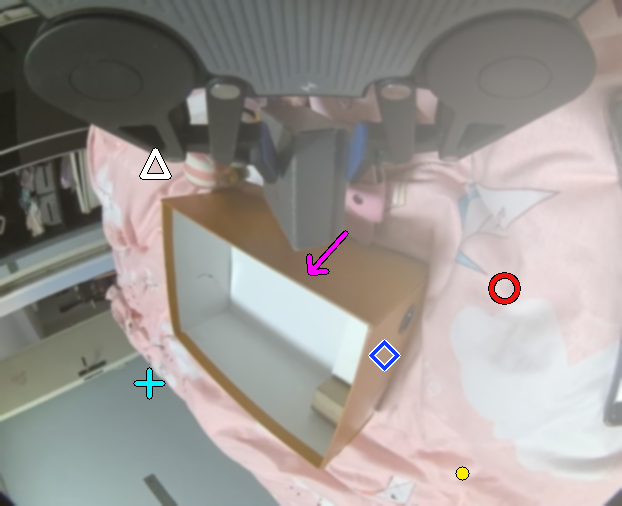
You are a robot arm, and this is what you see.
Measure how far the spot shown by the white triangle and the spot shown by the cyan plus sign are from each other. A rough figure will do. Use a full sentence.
As the crow flies, the spot shown by the white triangle to the spot shown by the cyan plus sign is 202 cm.
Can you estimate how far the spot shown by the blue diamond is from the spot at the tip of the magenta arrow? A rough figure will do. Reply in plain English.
Straight-line distance, the spot at the tip of the magenta arrow to the spot shown by the blue diamond: 9 cm.
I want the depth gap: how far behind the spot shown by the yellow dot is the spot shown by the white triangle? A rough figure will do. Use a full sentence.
With the spot shown by the yellow dot set to zero depth, the spot shown by the white triangle sits at 15 cm.
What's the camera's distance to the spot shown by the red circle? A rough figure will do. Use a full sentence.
The depth of the spot shown by the red circle is 13 cm.
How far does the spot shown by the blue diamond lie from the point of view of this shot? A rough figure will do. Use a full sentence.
The camera is separated from the spot shown by the blue diamond by 21 cm.
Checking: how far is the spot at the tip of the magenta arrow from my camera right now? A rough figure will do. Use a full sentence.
From the lens, the spot at the tip of the magenta arrow is about 21 cm away.
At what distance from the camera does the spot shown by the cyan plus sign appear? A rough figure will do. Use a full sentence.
In this image, the depth of the spot shown by the cyan plus sign is roughly 172 cm.
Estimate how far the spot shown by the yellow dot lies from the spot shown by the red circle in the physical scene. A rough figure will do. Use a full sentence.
From the spot shown by the red circle to the spot shown by the yellow dot it is 24 cm.
